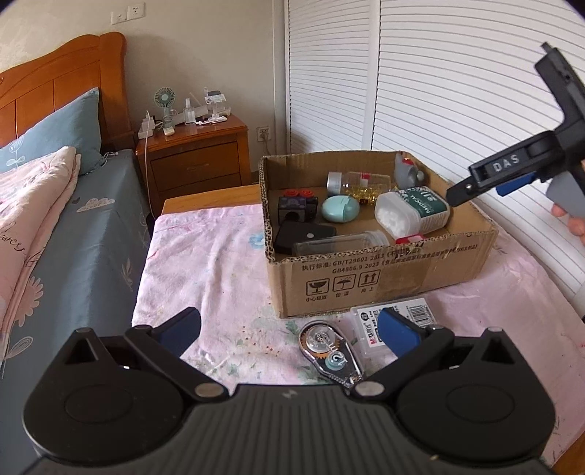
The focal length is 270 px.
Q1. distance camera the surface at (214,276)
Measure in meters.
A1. 0.309 meters

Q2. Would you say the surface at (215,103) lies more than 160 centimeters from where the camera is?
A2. No

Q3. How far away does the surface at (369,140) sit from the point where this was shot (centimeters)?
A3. 83.7 centimeters

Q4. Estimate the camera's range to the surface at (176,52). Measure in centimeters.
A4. 102.2 centimeters

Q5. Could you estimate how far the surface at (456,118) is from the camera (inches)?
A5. 19.9 inches

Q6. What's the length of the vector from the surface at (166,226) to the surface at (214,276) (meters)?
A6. 0.145 meters

